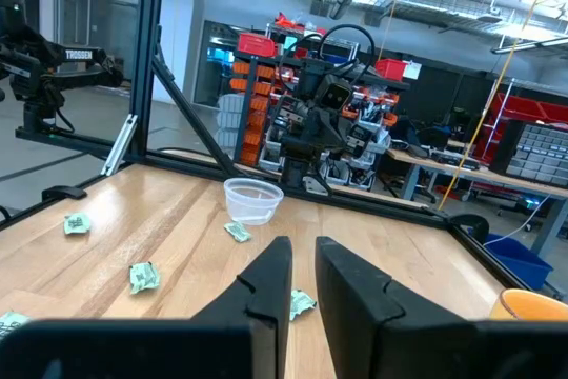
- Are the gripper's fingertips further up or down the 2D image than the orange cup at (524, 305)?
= up
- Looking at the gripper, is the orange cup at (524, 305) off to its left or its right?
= right
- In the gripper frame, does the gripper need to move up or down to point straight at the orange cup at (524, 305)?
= down
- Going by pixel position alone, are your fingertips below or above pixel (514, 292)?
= above
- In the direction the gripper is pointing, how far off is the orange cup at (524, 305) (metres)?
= 0.154
